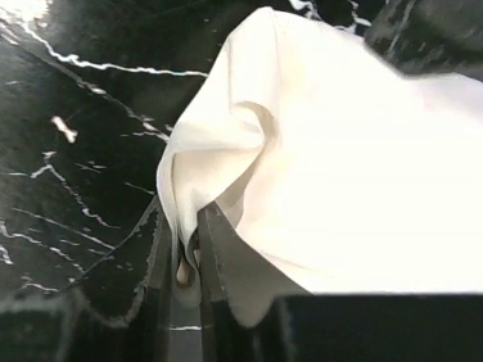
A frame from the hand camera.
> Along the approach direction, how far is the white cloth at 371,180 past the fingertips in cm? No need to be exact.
1 centimeter.
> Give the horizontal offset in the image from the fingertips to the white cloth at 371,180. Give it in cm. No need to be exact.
Right by 6 centimeters.
